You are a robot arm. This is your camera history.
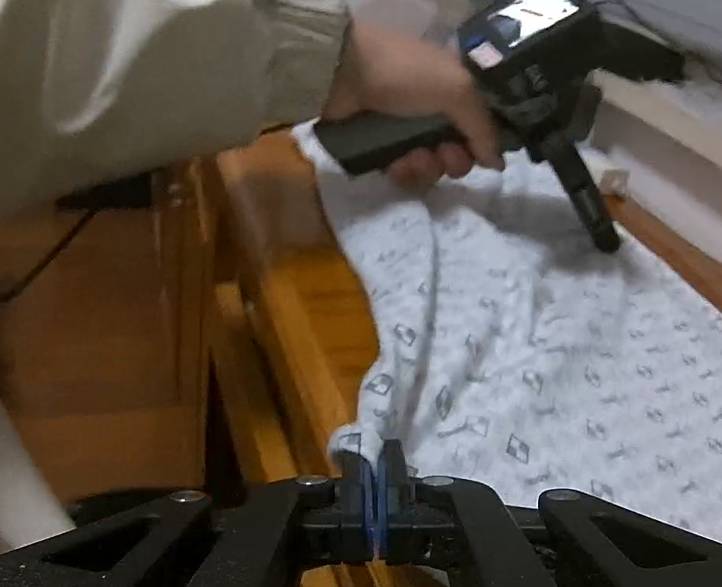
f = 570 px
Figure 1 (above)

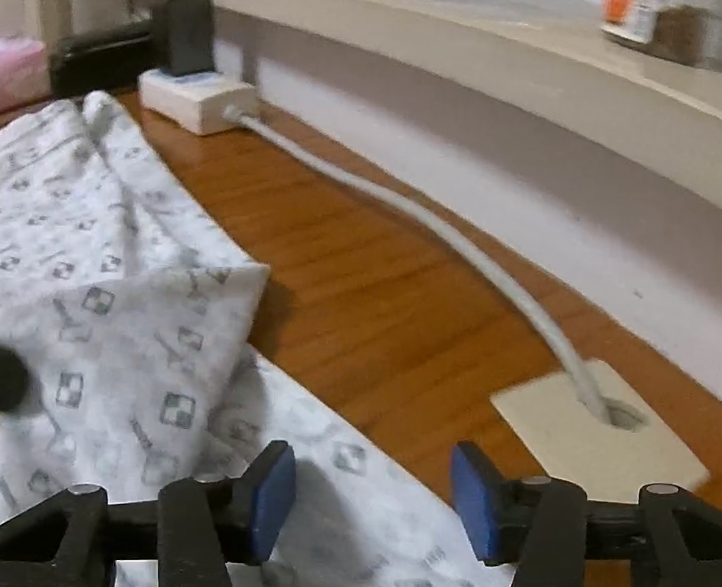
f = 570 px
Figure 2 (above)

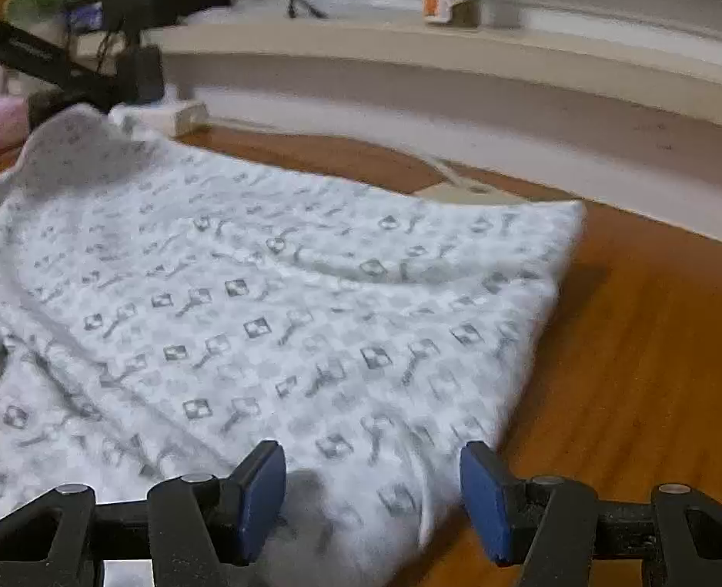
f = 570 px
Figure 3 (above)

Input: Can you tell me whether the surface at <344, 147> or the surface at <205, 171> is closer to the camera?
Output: surface at <205, 171>
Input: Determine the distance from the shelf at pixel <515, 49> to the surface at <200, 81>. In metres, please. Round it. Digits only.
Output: 0.41
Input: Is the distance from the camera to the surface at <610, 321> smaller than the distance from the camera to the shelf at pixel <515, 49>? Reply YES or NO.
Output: YES.
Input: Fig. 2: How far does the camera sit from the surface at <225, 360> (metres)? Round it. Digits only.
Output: 0.18
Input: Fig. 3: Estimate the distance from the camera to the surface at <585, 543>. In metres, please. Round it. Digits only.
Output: 0.07
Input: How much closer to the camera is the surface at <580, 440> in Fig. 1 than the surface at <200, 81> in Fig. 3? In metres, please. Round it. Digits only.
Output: 0.40
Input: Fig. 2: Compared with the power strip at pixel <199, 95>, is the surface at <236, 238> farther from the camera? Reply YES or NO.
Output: NO.
